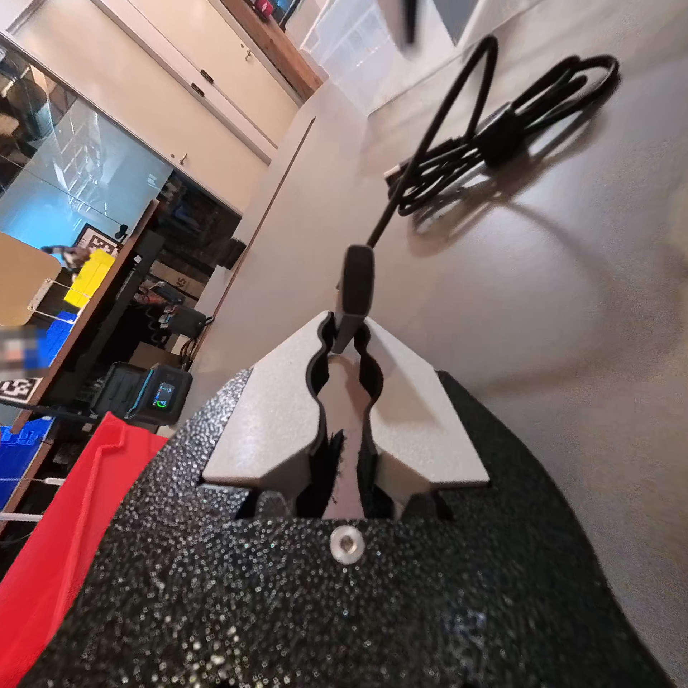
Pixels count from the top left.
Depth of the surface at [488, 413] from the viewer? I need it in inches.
Around 3.2 in.
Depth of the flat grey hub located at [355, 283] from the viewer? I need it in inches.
Around 3.3 in.
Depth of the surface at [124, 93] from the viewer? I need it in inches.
Around 121.8 in.
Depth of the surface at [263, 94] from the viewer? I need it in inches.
Around 160.1 in.
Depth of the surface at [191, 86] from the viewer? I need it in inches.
Around 134.0 in.
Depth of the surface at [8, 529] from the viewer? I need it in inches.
Around 49.1 in.
